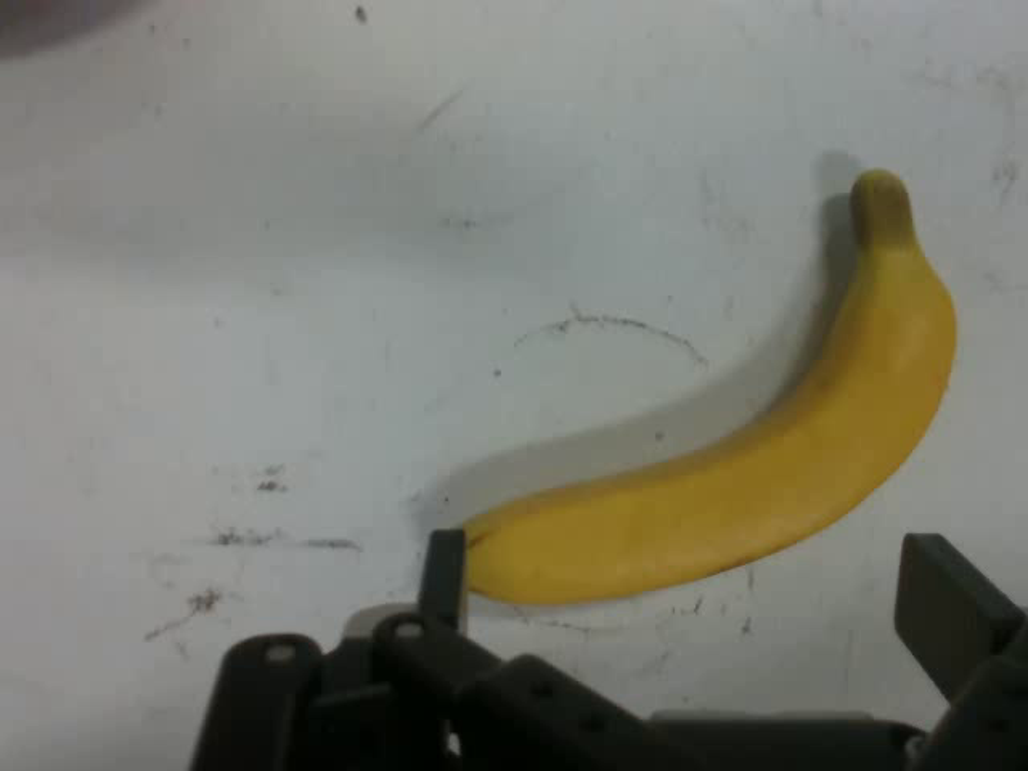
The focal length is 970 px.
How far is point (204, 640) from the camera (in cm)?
33.1
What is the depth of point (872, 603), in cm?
35.6
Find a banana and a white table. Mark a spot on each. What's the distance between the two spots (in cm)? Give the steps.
Banana: at (757, 474), depth ≈ 31.0 cm
White table: at (322, 241), depth ≈ 32.5 cm
Gap in the image plane ≈ 16.1 cm
Depth gap = 32.5 − 31.0 = 1.5 cm
Total distance = √(gap in the image plane² + depth gap²) = √(16.1² + 1.5²) = 16.2 cm
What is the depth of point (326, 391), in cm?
32.7
